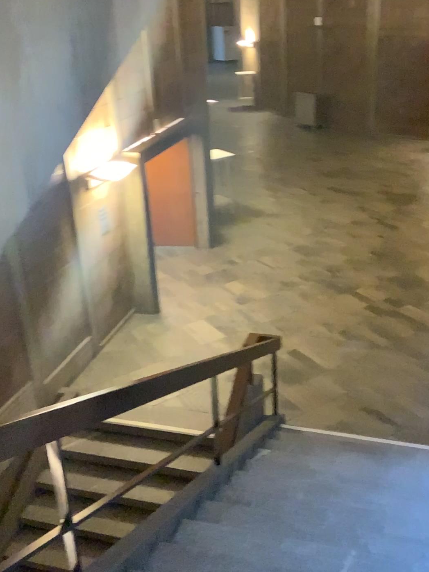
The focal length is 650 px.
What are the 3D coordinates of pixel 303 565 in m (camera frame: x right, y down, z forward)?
(0.43, 1.34, 3.20)

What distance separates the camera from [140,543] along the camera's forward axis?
10.3ft

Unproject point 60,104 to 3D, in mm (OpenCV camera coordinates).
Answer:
(-614, -724, 2587)

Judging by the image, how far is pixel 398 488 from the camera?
449 cm

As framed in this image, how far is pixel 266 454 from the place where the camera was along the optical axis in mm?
4969

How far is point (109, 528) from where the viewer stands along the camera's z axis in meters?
3.10

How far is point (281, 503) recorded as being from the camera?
4.01 m

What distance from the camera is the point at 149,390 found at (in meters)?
3.01

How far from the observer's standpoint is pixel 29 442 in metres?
2.20

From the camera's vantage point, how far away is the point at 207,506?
389cm

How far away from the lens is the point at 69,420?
249 cm
